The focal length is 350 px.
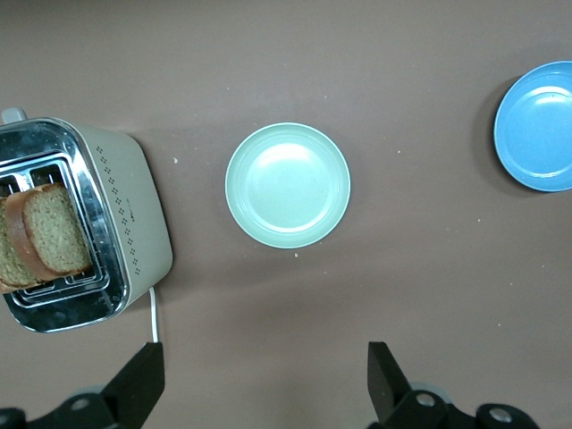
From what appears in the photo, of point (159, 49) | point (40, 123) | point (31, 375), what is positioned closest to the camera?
point (40, 123)

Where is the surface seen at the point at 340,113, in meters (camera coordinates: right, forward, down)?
(0.082, 0.553, -0.168)

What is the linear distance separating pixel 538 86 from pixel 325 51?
0.334m

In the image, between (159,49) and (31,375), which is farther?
(31,375)

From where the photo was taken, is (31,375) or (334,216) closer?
(334,216)

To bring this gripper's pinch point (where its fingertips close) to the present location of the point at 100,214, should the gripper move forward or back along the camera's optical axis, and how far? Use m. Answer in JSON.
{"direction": "forward", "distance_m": 0.235}

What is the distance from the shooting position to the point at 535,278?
58.8cm

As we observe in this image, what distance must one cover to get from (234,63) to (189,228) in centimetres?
27.5

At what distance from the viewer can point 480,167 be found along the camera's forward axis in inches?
22.12

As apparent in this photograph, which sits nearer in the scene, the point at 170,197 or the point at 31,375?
the point at 170,197

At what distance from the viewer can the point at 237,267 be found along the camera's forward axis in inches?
23.19

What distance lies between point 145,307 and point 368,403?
0.434 m

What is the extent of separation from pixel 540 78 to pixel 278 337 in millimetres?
591

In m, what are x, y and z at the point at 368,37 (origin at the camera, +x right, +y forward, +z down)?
(0.125, 0.538, -0.282)

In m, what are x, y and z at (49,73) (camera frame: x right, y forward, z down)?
(-0.382, 0.548, -0.231)

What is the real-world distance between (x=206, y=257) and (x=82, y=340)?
0.886 feet

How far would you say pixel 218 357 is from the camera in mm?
612

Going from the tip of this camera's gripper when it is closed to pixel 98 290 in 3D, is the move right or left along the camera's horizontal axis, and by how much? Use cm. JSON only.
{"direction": "left", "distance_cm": 21.5}

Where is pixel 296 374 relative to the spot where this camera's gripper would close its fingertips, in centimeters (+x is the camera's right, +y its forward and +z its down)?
(2.4, 45.1, 21.7)

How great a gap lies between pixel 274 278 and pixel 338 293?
0.112 meters

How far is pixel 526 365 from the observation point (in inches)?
24.02

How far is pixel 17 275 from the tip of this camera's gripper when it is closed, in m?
0.366

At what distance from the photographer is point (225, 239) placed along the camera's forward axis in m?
0.582

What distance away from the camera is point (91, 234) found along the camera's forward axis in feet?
1.311

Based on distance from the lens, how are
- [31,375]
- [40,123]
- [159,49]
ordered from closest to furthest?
[40,123] < [159,49] < [31,375]

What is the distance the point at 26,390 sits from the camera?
62.1 cm

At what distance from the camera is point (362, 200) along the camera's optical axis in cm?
57.2
